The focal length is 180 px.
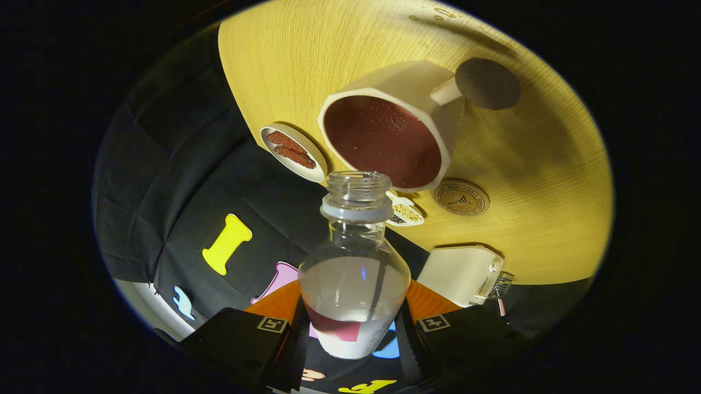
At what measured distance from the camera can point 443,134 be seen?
8.1cm

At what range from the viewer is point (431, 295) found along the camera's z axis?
0.320ft

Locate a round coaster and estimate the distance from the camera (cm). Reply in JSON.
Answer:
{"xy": [460, 197], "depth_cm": 25.8}

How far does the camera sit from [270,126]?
349 millimetres

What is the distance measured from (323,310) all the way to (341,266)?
33 millimetres

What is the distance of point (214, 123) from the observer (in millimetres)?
540

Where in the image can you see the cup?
[391, 128]

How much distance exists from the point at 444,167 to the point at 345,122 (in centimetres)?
9.0

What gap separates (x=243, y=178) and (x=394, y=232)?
706 mm

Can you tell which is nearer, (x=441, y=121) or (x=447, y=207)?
(x=441, y=121)

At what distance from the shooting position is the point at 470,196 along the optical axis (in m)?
0.240

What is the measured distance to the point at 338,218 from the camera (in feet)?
0.272

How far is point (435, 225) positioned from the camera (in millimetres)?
411

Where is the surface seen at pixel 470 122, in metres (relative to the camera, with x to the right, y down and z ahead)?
(0.123, -0.100, 0.142)

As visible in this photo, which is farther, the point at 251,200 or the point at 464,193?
the point at 251,200

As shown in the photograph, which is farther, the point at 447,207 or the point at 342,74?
the point at 447,207

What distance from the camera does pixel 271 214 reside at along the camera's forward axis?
2.162 ft

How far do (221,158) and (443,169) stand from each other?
3.160ft

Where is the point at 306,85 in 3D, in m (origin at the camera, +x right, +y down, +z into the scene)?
(-0.074, -0.211, 0.212)

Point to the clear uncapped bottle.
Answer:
(354, 262)

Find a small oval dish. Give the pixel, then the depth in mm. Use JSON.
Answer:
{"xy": [293, 152], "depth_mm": 401}
